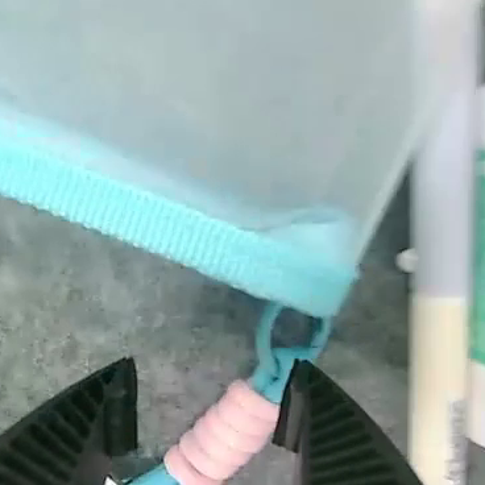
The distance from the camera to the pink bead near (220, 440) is fifteen centimetres.
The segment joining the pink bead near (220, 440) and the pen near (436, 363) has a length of five centimetres.
